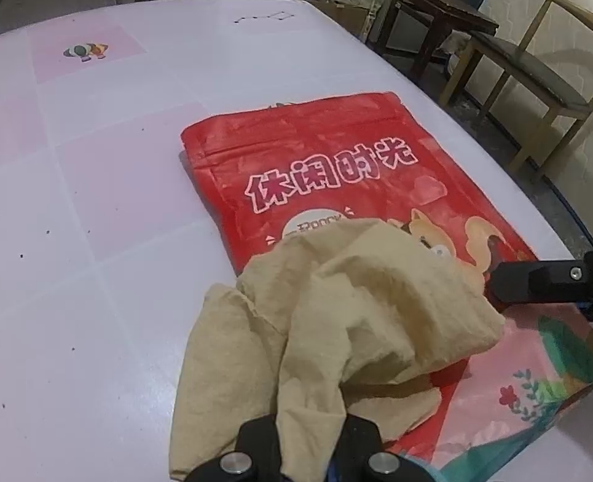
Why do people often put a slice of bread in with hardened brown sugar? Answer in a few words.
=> Its moisture softens the sugar
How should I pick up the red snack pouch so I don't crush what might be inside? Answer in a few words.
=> Gently, by its top edge
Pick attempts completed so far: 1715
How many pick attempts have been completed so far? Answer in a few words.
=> 1715 pick attempts
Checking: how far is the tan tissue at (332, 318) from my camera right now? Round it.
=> 11 cm
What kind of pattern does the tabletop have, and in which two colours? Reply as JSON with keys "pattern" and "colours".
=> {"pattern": "checked squares", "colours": ["white", "pink"]}
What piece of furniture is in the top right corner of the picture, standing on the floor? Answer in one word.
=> Chair
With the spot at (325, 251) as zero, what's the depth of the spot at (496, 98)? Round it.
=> 121 cm
